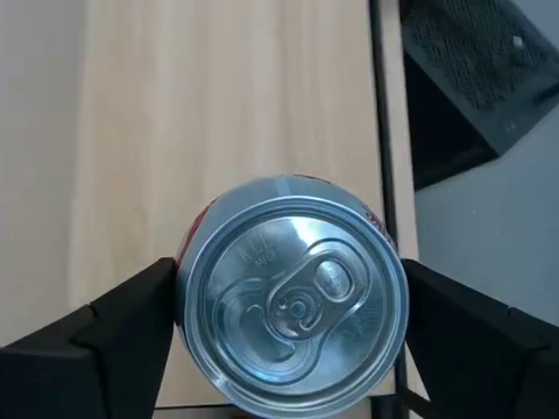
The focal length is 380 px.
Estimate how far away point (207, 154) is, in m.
0.246
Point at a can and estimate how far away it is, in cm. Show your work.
Position in the image: (291, 283)
Edges: (177, 296), (407, 296)
Apparent size = 407 − 177 = 230 px
Physical size ≈ 5.6 cm
Distance = focal length × physical size / apparent size = 380 × 5.6 / 230 = 9.3 cm
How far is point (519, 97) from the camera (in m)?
0.684
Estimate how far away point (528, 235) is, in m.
1.182
